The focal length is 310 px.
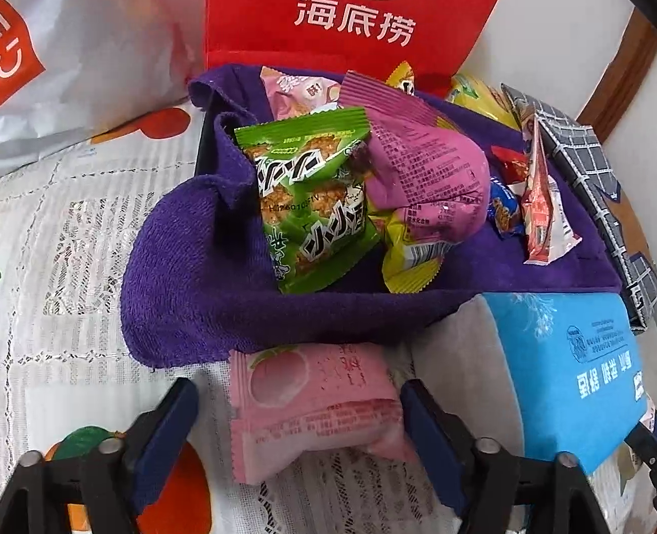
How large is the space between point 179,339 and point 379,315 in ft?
0.236

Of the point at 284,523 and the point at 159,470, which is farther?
the point at 284,523

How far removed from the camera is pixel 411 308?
112 millimetres

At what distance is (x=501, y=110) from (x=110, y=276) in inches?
16.31

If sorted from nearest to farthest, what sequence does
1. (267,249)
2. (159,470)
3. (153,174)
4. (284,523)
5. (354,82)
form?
(159,470), (284,523), (354,82), (267,249), (153,174)

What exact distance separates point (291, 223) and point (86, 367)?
0.359 ft

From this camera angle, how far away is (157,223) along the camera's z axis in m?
0.099

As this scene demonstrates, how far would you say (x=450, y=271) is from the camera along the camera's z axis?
17.1cm

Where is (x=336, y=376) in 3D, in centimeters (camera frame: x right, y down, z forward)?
(0.3, 3.7, 10.2)

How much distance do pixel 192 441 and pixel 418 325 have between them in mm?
103

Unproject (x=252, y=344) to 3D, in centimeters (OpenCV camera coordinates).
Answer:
(-2.8, 2.8, 10.8)

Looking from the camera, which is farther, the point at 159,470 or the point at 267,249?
the point at 267,249

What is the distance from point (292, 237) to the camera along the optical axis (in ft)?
0.410

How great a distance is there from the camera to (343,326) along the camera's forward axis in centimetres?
11.0

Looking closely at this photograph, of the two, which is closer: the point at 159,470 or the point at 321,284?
the point at 159,470

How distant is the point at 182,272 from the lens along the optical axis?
9.4 centimetres

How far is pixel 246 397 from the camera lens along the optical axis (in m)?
0.101

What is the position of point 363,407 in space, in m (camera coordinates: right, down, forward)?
(0.013, 0.047, 0.096)

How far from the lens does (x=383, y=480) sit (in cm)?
10.6

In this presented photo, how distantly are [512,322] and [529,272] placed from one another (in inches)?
5.36

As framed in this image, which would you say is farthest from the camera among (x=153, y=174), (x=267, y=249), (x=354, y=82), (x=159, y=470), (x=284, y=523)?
(x=153, y=174)

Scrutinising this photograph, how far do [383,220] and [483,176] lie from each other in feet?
0.174

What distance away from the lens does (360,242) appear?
155mm
